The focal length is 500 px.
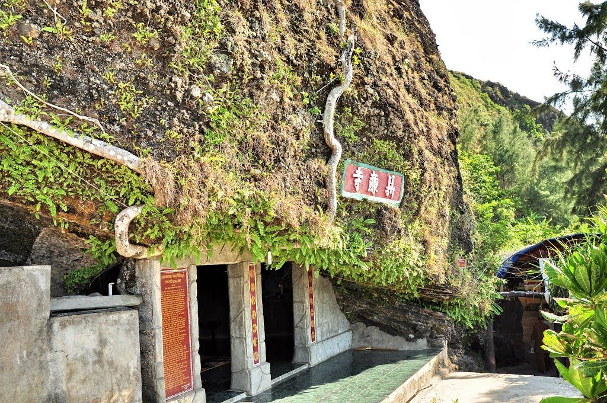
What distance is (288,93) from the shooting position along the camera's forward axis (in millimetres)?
7195

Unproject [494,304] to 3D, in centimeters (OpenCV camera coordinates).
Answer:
(443, 239, 1159)

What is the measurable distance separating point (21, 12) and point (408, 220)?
21.7 ft

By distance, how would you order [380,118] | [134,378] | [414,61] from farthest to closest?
[414,61] → [380,118] → [134,378]

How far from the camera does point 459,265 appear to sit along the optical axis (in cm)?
1049

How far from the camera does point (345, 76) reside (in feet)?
26.6

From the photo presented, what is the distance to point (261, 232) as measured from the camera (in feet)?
21.2

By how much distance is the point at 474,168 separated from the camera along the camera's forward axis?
68.4ft

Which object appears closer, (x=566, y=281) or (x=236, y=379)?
(x=566, y=281)

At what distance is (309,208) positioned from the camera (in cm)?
711

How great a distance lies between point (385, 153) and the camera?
28.7ft

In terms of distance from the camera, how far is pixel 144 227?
5.54 m

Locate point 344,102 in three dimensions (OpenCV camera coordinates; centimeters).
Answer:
(67, -163, 824)

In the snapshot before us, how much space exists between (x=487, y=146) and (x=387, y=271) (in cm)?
1686

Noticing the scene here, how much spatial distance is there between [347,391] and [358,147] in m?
3.87

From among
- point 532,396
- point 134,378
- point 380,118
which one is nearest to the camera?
point 134,378

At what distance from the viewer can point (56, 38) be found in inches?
208

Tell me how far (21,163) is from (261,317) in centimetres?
431

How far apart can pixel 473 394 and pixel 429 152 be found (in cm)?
447

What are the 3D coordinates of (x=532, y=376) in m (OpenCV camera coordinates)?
(3.98, 3.03, 8.66)

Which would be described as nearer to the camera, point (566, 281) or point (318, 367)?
point (566, 281)

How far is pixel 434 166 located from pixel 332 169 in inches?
124
